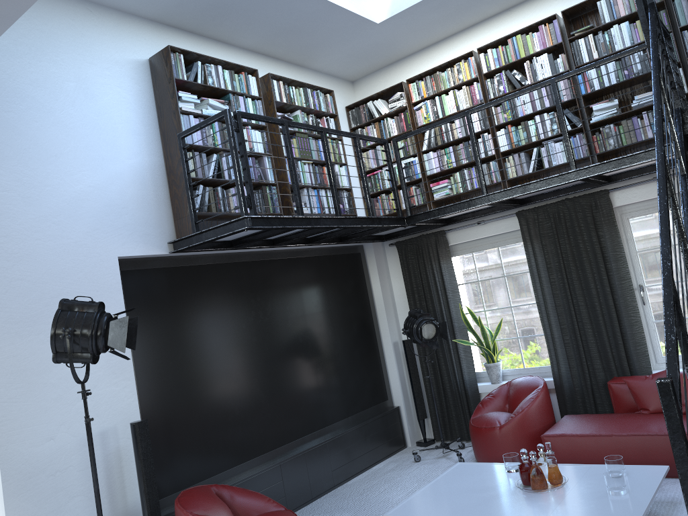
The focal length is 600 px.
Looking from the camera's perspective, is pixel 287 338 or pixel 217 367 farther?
pixel 287 338

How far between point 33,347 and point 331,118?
12.9ft

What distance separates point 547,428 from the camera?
552 cm

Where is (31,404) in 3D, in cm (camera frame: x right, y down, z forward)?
(-201, 110, 382)

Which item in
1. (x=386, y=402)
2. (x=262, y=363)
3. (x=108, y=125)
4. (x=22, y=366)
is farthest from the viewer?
(x=386, y=402)

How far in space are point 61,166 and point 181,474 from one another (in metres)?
2.52

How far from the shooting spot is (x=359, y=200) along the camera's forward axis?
23.6ft

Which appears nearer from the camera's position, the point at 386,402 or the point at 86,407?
the point at 86,407

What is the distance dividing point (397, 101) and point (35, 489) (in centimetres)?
517

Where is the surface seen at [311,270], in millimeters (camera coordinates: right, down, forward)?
(-351, 391, 6409)

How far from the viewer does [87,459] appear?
4018 millimetres

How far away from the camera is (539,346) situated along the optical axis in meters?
6.39

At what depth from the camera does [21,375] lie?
3.81 metres

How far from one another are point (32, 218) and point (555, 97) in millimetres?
4259

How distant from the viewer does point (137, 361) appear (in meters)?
4.59

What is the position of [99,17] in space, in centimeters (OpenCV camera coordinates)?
(-200, -177, 486)

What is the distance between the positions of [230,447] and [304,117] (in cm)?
330

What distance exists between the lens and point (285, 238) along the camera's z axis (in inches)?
224

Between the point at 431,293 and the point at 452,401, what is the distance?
123cm

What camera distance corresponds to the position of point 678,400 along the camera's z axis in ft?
6.06

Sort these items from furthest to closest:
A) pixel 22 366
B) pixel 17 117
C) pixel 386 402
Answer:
1. pixel 386 402
2. pixel 17 117
3. pixel 22 366

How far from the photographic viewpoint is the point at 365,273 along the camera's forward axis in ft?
23.5

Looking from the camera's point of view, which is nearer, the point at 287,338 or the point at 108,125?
the point at 108,125
